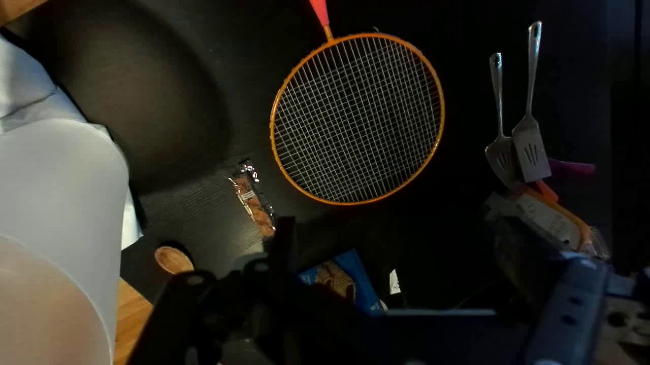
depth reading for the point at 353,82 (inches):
23
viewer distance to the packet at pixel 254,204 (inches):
25
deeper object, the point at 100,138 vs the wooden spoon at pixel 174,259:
wooden spoon at pixel 174,259
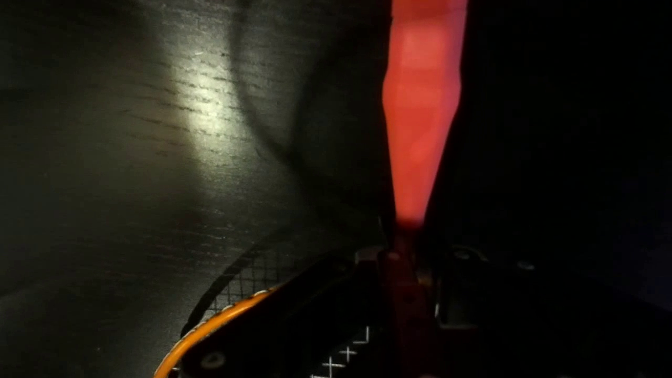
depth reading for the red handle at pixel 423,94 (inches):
5
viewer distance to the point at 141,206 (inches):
8
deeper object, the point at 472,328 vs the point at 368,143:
point at 368,143
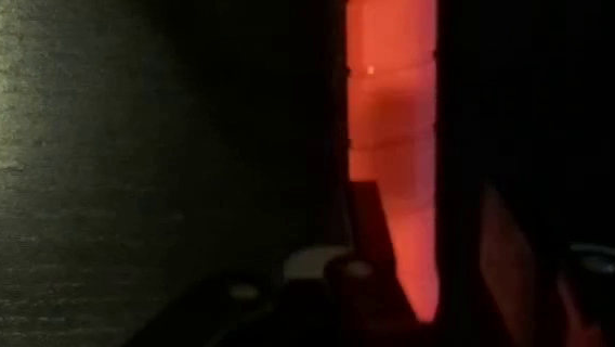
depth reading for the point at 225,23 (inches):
9
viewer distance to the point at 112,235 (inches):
9
